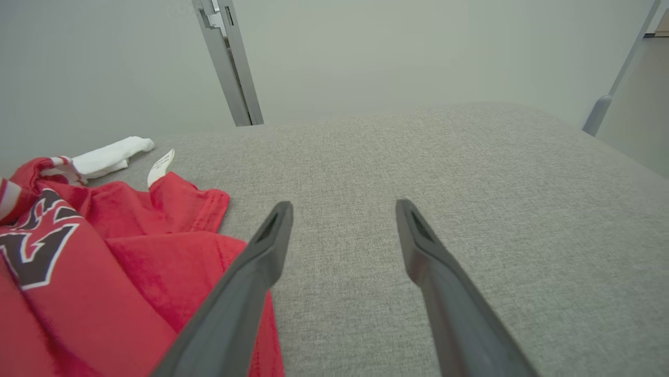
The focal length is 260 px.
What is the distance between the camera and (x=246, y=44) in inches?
22.23

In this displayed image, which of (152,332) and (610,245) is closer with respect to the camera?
(152,332)

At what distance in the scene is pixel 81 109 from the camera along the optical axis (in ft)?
2.030

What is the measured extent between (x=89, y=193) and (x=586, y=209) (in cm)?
42.1

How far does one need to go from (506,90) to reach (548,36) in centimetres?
14.0

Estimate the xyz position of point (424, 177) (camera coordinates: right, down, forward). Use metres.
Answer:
(0.083, -0.009, 0.237)

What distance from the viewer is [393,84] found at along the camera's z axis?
2.092 feet

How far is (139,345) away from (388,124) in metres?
0.313

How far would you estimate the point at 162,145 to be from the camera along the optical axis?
0.337 metres

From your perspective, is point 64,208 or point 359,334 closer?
point 359,334

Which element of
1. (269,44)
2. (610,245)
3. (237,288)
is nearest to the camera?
(237,288)

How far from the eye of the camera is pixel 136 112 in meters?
0.636

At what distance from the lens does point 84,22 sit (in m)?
0.508

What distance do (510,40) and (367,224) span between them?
66.4cm

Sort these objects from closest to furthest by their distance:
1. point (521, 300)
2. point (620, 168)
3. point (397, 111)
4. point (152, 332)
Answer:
point (152, 332), point (521, 300), point (620, 168), point (397, 111)

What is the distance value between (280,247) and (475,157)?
23.9cm

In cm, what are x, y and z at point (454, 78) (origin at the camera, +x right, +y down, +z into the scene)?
(29.9, -27.1, 63.5)

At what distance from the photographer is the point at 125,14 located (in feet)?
1.671

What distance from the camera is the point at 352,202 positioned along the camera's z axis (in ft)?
0.704

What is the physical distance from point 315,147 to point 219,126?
0.489m

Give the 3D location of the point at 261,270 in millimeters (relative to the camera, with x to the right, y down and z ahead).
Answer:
(-22, 25, 78)

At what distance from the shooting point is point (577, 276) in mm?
154

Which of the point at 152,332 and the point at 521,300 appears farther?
the point at 521,300
